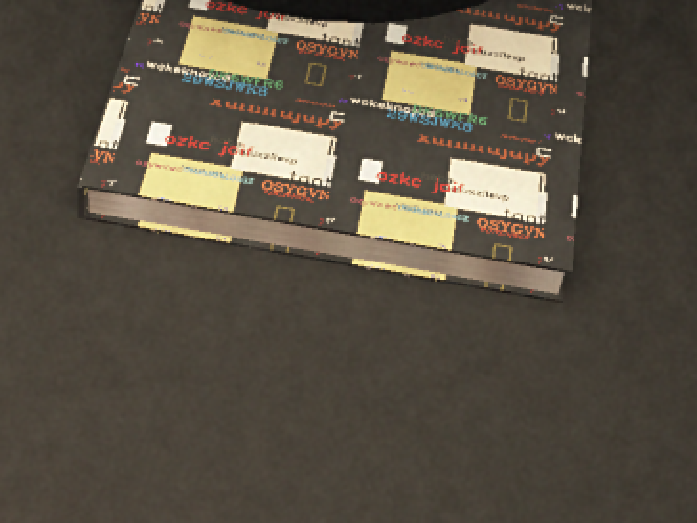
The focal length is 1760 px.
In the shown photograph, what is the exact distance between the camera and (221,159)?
18.29 inches

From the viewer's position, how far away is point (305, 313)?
0.45 metres

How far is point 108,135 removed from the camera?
466 mm

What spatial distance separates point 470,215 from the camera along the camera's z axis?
46.1cm

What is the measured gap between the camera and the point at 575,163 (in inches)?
18.82

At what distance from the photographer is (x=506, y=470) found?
422mm
